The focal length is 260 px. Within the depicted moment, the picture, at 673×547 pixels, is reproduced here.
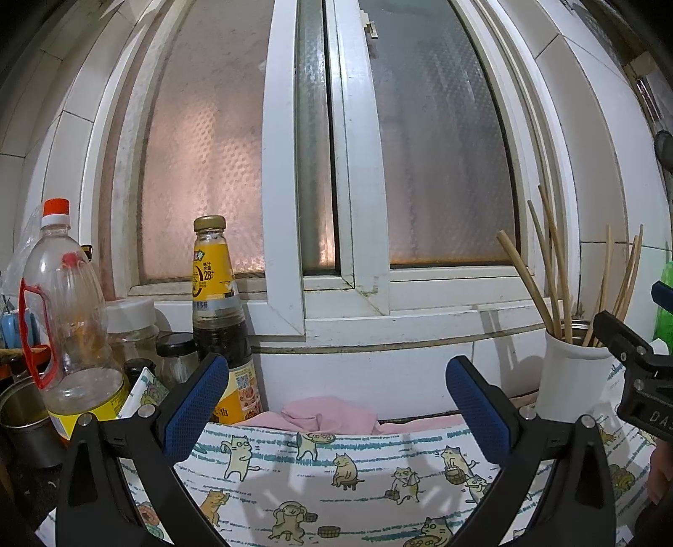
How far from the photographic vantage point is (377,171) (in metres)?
0.274

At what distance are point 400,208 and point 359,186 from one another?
0.310 feet

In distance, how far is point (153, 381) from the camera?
0.187 meters

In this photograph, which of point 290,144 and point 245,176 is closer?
point 290,144

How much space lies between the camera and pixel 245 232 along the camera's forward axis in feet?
1.043

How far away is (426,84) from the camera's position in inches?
12.43

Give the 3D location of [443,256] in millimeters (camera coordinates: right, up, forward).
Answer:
(158, 37, 353)

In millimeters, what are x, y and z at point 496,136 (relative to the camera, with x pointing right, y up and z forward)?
(270, 243, 321)

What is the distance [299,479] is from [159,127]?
1.723 feet

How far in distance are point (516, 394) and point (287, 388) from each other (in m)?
0.303

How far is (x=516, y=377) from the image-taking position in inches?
10.27

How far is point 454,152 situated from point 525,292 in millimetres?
243

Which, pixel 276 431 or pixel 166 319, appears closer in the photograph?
pixel 276 431

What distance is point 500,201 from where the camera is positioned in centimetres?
33.6

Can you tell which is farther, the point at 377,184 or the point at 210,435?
the point at 377,184

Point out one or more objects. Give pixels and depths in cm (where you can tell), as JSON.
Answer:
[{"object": "clear bottle", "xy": [70, 320]}, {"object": "dark sauce bottle", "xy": [219, 312], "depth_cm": 21.8}, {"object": "crumpled pink rag", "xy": [328, 415], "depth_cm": 24.9}, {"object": "frosted window", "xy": [438, 168]}]

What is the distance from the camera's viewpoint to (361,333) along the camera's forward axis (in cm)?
28.4

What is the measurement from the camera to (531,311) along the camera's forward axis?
268mm
